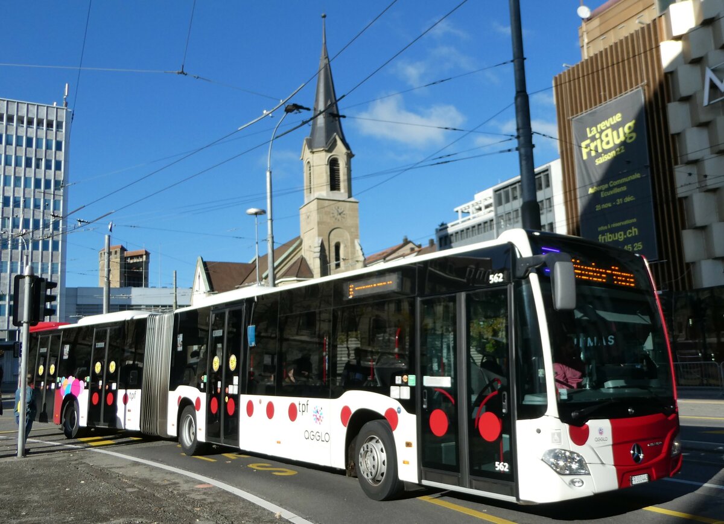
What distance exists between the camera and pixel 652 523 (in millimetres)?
6688

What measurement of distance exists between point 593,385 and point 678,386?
82.7 feet

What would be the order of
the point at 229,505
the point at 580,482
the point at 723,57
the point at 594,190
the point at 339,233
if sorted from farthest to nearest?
the point at 339,233 → the point at 594,190 → the point at 723,57 → the point at 229,505 → the point at 580,482

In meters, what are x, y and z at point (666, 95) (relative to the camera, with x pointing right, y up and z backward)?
(16.31, 8.89, -37.81)

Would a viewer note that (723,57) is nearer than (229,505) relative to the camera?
No

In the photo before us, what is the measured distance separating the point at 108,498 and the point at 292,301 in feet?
12.3

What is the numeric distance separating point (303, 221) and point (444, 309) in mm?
66983

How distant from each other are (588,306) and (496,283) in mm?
938

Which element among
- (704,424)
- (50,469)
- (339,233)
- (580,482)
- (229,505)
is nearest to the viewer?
(580,482)

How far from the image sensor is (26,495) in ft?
28.5

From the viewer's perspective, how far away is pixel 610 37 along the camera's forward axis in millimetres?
50406

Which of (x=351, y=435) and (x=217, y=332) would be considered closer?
(x=351, y=435)

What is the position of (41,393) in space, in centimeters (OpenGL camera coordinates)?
(-820, -338, -1811)

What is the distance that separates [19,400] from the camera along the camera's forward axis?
14.4m

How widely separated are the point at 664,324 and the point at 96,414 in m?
12.9

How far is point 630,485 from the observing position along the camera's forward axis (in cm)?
673

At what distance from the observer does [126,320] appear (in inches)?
637

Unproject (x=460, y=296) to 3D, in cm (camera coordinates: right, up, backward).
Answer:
(106, -37, -760)

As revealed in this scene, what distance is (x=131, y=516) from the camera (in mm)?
7359

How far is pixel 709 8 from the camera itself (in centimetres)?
3509

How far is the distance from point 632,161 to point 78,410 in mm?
32493

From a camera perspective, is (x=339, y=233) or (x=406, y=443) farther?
(x=339, y=233)

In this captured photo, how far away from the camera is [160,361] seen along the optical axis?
48.0 feet
